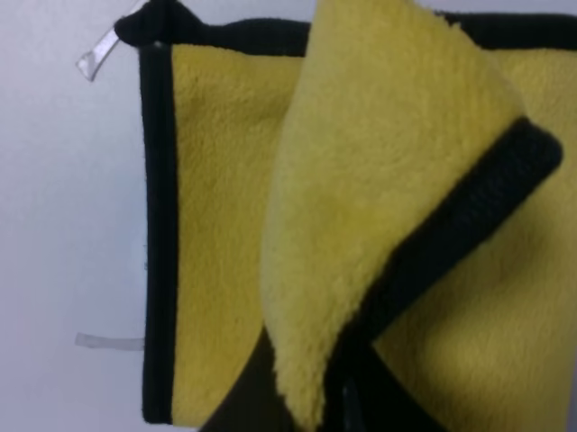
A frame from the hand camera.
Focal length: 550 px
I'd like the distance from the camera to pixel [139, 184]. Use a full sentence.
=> The distance between the lens and pixel [139, 184] is 192 millimeters.
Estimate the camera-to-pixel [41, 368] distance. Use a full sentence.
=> The distance from the camera to pixel [41, 368] is 199 millimeters.
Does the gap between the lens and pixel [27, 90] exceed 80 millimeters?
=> Yes
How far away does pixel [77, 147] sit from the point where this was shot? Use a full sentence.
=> The camera is separated from pixel [77, 147] by 193 millimeters.
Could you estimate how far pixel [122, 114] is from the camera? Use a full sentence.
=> Relative to the camera, pixel [122, 114] sits at a depth of 192 millimeters.
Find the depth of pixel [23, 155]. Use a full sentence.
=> The camera is separated from pixel [23, 155] by 195 millimeters.
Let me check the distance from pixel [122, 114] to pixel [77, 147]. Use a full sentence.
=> Taking depth into account, pixel [122, 114] and pixel [77, 147] are 20 millimeters apart.
